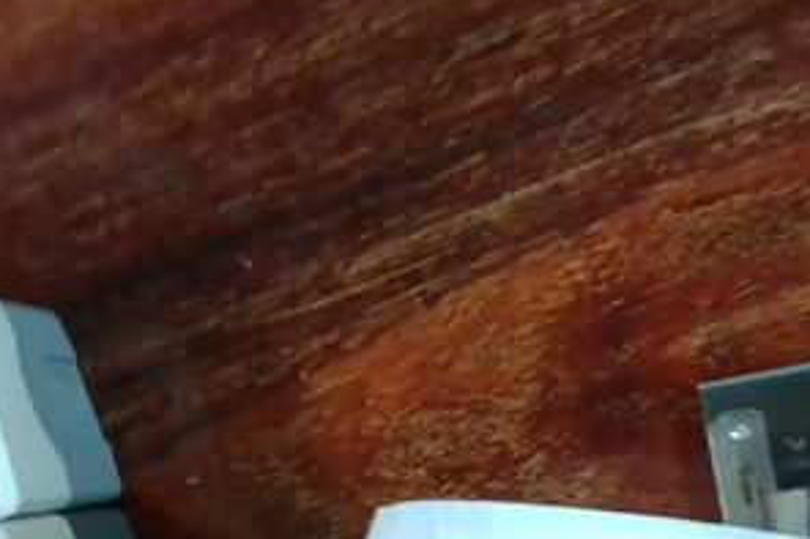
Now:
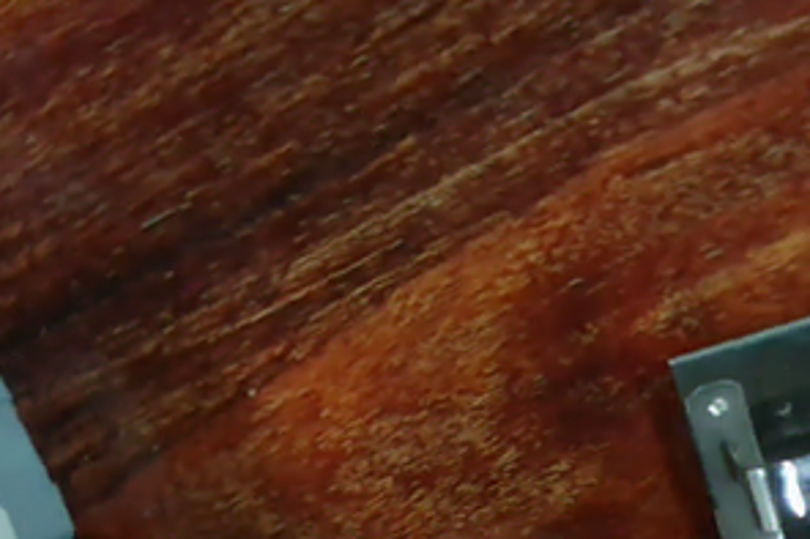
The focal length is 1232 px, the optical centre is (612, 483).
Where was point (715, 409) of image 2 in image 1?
[737, 434]
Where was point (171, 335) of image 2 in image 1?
[233, 314]
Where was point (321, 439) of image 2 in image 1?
[363, 425]
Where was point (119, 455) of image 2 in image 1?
[171, 421]
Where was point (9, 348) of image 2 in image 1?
[80, 311]
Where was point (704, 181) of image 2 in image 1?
[748, 222]
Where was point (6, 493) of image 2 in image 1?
[65, 446]
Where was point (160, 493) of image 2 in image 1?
[206, 462]
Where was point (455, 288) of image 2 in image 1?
[504, 297]
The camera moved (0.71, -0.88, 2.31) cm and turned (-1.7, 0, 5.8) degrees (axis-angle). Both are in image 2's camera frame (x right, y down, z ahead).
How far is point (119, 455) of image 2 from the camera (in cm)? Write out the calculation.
Same point in image 1: (171, 421)
Lens distortion: small
With the camera's turn undone = (171, 421) rotated by (1.7, 0, -5.8) degrees = (165, 429)
Disparity in x = 165 - 119 = 46 px
Pixels from centre = 165 - 612 = -447 px
Depth = (focal length · move right - pixels from centre · move ahead) / disparity = (1232 · 0.71 - (-447) · 2.31) / 46 = (874.72 - (-1032.57)) / 46 = 1907.29 / 46 = 41.5 cm
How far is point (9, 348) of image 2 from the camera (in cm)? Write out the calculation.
Same point in image 1: (80, 311)
Lens distortion: small
With the camera's turn undone = (80, 311) rotated by (1.7, 0, -5.8) degrees = (61, 329)
Disparity in x = 61 - 9 = 52 px
Pixels from centre = 61 - 612 = -551 px
Depth = (focal length · move right - pixels from centre · move ahead) / disparity = (1232 · 0.71 - (-551) · 2.31) / 52 = (874.72 - (-1272.81)) / 52 = 2147.53 / 52 = 41.3 cm
